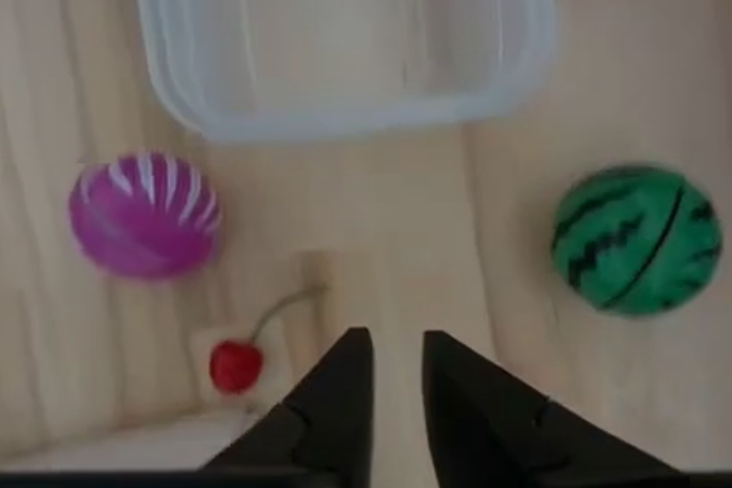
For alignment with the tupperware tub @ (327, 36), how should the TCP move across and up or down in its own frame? left 2.0 cm / up 6.3 cm
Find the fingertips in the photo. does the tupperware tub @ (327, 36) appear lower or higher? higher
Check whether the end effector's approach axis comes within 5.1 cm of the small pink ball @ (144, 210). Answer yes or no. no
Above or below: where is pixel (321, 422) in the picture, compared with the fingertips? below
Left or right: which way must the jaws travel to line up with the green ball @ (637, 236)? right
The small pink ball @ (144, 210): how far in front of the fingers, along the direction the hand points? 11.2 cm
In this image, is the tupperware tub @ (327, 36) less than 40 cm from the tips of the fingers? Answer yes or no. yes
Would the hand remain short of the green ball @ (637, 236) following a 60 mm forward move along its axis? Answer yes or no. yes
